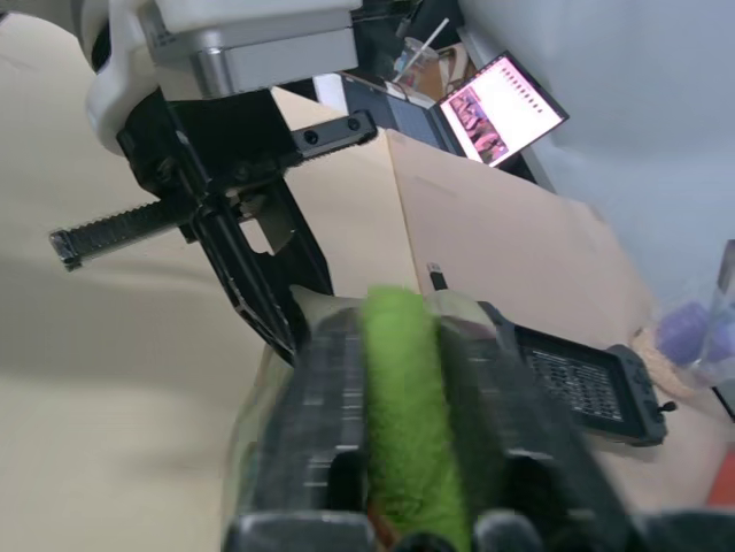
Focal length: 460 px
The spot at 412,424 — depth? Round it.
8 centimetres
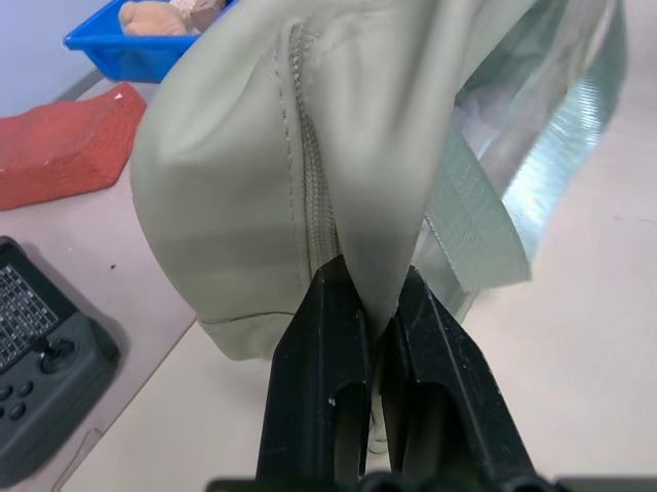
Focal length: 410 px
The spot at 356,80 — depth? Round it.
7 centimetres
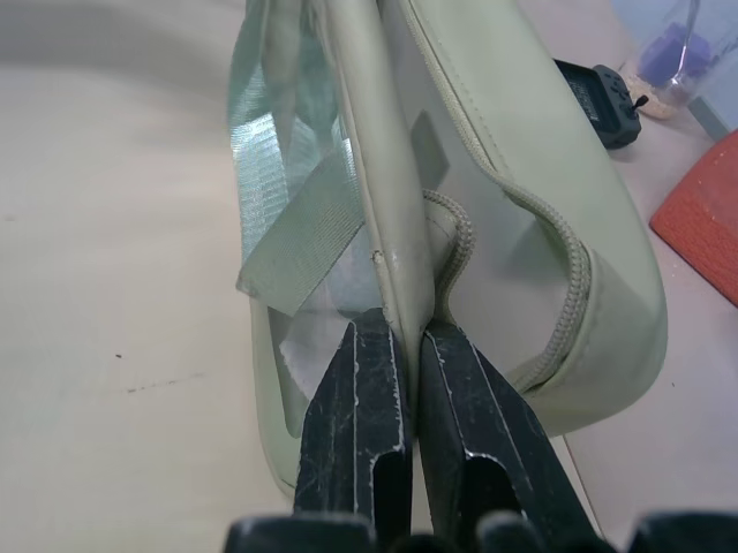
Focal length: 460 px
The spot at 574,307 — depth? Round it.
9 centimetres
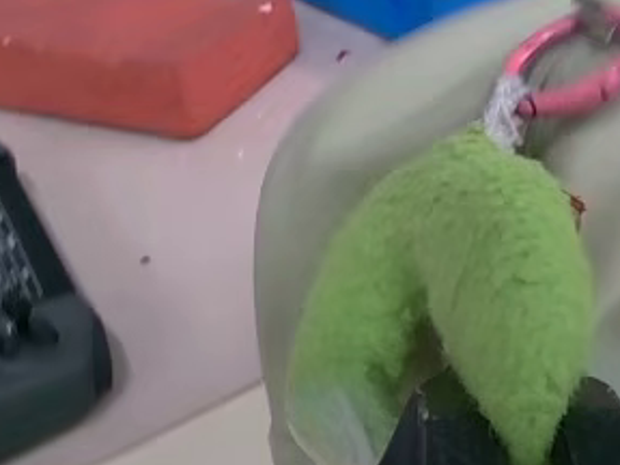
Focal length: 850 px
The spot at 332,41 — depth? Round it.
55 centimetres
